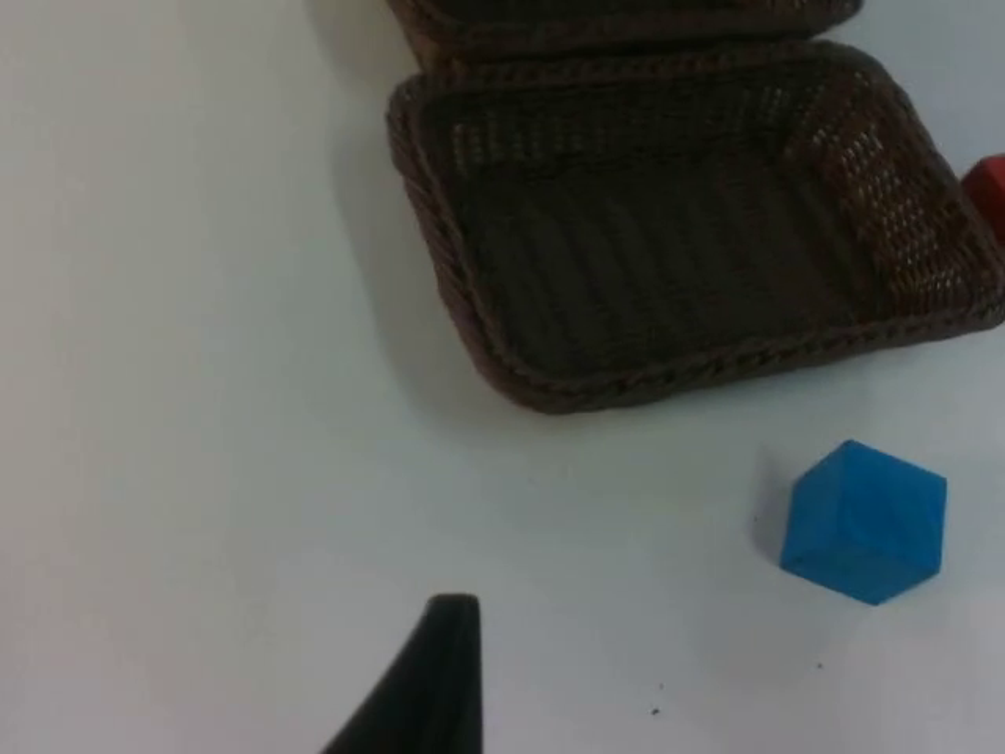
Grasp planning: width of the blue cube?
The blue cube has a width of 7.1 cm.
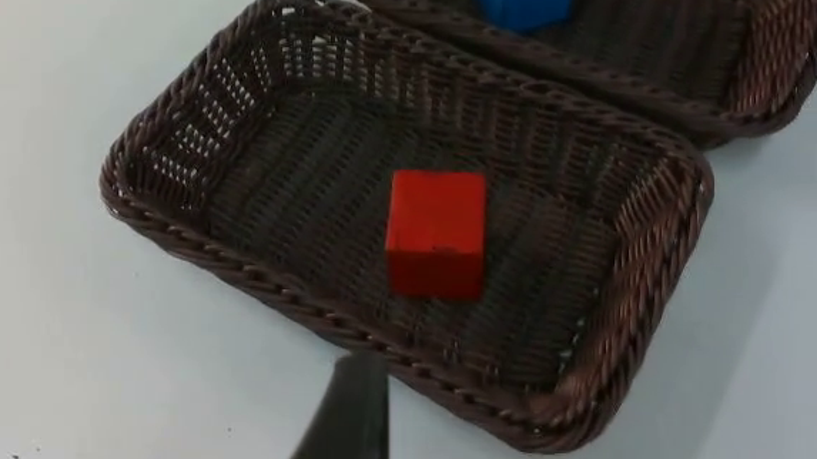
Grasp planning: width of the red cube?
The red cube has a width of 4.9 cm.
